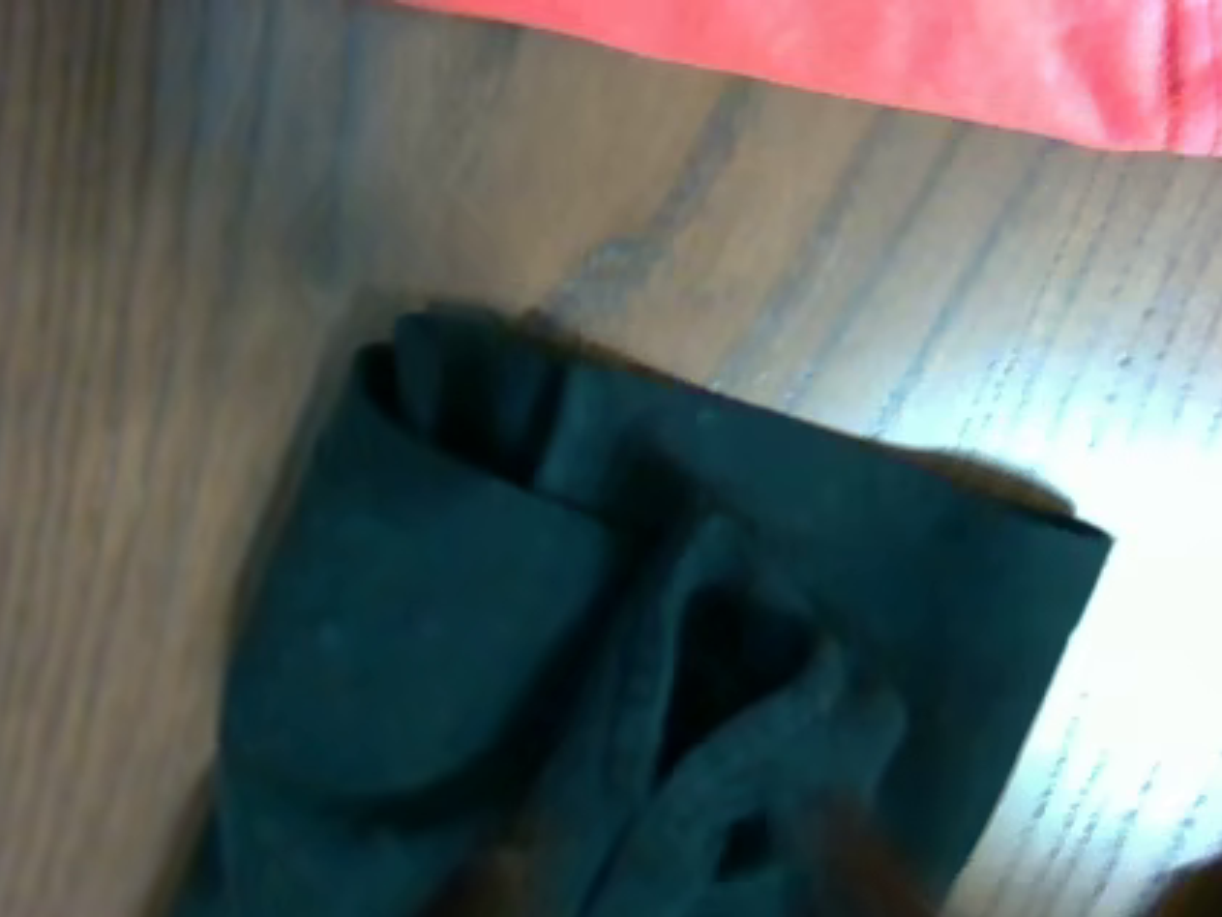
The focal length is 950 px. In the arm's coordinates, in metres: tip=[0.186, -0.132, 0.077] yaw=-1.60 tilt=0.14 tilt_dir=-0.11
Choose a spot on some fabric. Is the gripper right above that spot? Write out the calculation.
Fabric: at (645, 622)
Going straight down, the gripper lands at: (661, 604)
Offset right in the picture ≈ -0.003 m
Offset up in the picture ≈ -0.003 m
Picture right, in the arm's axes = (cos(yaw), sin(yaw)) = (cos(-1.60), sin(-1.60)) = (-0.029, -1.000)
Picture up, in the arm's axes = (-sin(yaw), cos(yaw)) = (1.000, -0.029)
Move = offset right × picture right + offset up × picture up = -0.003 × (-0.029, -1.000) + (-0.003) × (1.000, -0.029) = (-0.003, 0.003) m
Target = tip + move = (0.186, -0.132) + (-0.003, 0.003) = (0.183, -0.129) m
Distance to move = √((-0.003)² + 0.003²) = 0.004 m
Lined up (within 0.02 m)? 0.004 < 0.02, so yes
